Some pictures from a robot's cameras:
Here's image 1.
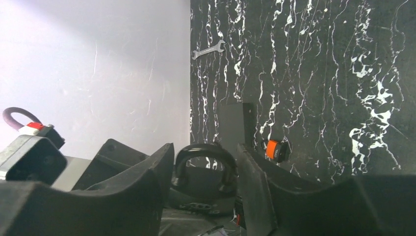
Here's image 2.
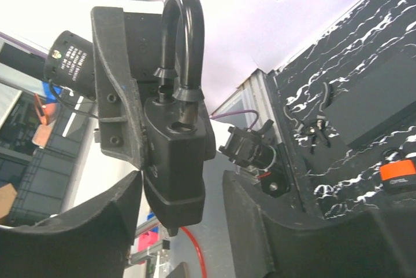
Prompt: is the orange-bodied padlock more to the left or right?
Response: right

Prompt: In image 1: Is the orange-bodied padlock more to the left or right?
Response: right

